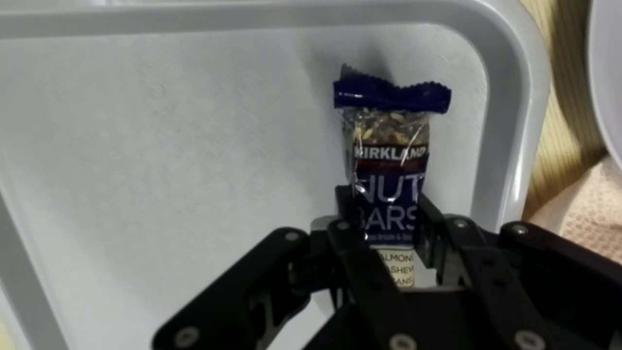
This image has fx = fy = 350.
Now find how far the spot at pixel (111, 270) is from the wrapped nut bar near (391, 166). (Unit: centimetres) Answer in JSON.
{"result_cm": 19.3}

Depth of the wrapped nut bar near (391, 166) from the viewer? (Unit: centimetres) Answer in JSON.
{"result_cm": 13.6}

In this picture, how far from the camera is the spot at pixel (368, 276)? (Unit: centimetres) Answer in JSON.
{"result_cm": 9.0}

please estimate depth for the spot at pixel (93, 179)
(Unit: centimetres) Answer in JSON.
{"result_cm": 19.9}

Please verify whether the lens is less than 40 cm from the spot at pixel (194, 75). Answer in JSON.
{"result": true}

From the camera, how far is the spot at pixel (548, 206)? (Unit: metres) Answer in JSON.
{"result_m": 0.179}

